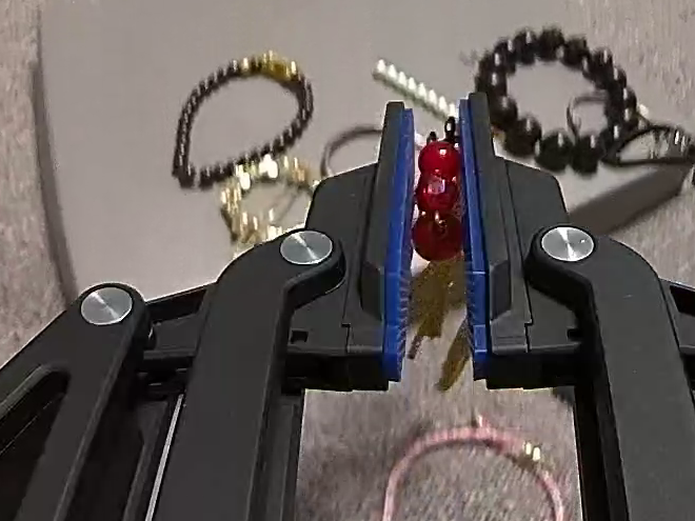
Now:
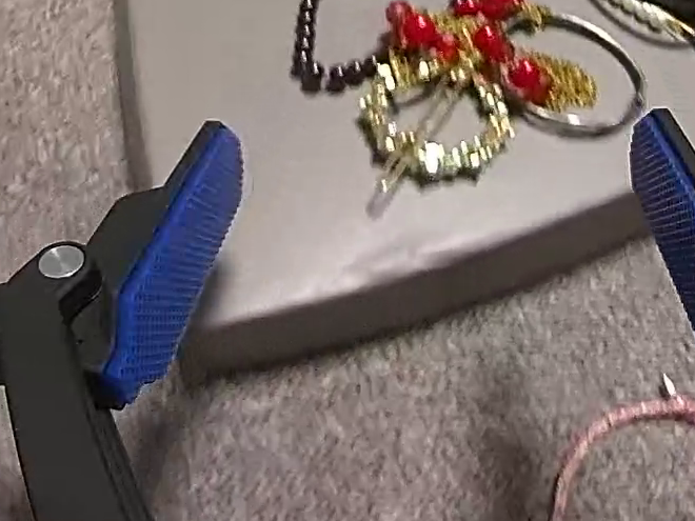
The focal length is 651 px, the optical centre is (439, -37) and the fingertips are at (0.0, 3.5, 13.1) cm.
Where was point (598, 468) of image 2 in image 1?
[420, 480]
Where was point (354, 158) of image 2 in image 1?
[217, 239]
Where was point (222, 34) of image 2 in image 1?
[119, 140]
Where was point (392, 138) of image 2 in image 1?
[244, 223]
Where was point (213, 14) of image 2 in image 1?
[112, 124]
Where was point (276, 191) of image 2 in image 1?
[156, 265]
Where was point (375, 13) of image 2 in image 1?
[237, 125]
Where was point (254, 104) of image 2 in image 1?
[145, 195]
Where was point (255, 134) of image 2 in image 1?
[143, 219]
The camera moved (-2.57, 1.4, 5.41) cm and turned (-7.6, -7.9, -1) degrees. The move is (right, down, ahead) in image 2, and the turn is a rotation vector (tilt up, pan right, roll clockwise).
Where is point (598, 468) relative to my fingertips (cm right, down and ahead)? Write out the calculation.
Same point in image 1: (420, 480)
Lens distortion: too large to triangulate
Estimated depth ≈ 12.4 cm
Right of the camera ≈ 4.0 cm
Down from the camera ≈ 12.8 cm
Offset = (right, down, depth) - fingertips = (4.0, 12.8, 12.4) - (0.0, 3.5, 13.1) = (4.0, 9.3, -0.7) cm
Is that point where the fingertips would close? no
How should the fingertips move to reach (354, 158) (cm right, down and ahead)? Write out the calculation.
Same point in image 1: (217, 239)
Lens distortion: too large to triangulate
Estimated depth ≈ 15.7 cm
Right of the camera ≈ -2.1 cm
Down from the camera ≈ 4.9 cm
Offset = (right, down, depth) - fingertips = (-2.1, 4.9, 15.7) - (0.0, 3.5, 13.1) = (-2.1, 1.4, 2.6) cm
Is that point where the fingertips would close? no
